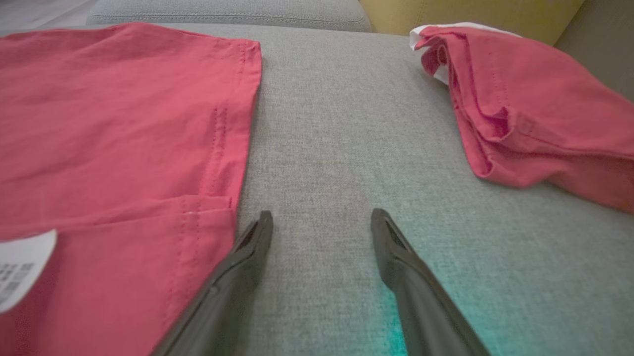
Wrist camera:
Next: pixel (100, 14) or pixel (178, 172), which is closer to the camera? Pixel (178, 172).
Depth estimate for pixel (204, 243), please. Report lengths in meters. 0.081 m.
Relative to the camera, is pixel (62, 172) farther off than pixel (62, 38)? No.
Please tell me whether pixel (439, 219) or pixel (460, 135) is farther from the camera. Pixel (460, 135).
